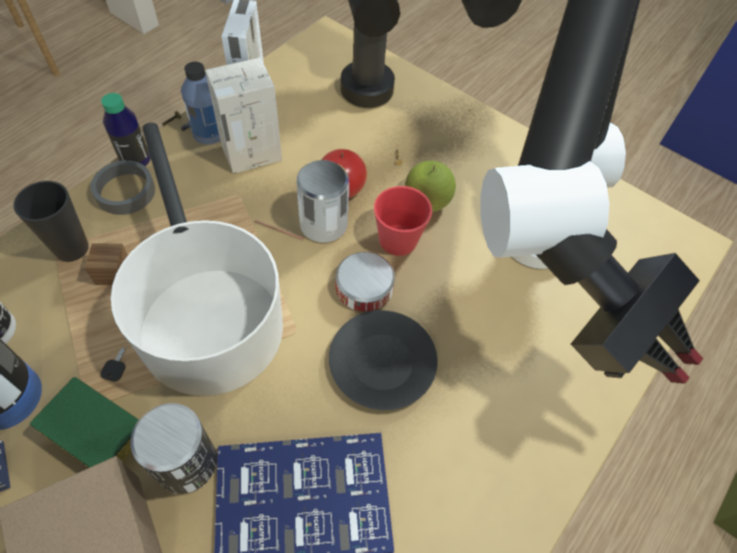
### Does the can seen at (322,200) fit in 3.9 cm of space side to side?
no

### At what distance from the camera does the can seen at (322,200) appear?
roughly 83.3 cm

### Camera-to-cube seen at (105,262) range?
roughly 83.3 cm

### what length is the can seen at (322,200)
roughly 12.2 cm

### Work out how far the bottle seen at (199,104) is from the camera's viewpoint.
roughly 94.7 cm

